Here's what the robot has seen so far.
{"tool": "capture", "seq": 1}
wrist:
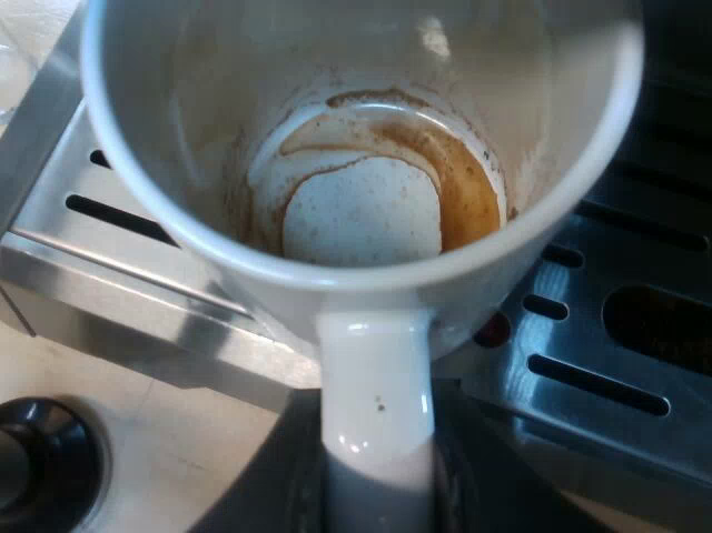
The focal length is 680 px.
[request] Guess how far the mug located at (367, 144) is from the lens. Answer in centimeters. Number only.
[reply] 16.9
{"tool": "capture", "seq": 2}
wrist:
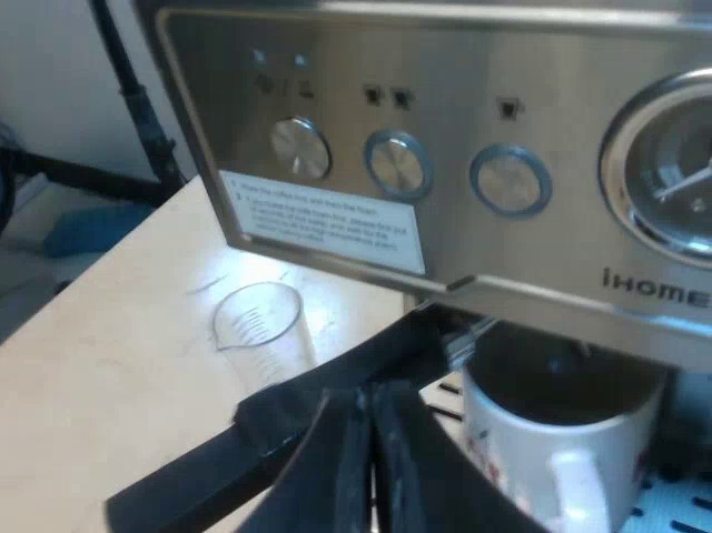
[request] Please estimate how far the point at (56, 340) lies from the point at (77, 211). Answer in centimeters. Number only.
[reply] 160.6
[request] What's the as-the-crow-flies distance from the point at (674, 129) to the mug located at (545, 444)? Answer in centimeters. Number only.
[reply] 15.1
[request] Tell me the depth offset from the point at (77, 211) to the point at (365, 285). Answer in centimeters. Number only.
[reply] -148.5
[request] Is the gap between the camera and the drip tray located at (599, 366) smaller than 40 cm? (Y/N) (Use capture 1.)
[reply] Y
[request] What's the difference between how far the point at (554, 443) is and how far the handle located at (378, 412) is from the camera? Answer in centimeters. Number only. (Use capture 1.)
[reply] 8.6
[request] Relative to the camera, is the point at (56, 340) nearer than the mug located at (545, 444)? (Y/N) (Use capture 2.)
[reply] N
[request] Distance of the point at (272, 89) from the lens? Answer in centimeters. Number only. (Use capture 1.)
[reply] 15.4
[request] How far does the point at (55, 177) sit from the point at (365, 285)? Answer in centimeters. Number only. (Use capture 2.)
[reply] 197.5
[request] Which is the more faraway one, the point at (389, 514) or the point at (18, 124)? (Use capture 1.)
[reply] point at (18, 124)
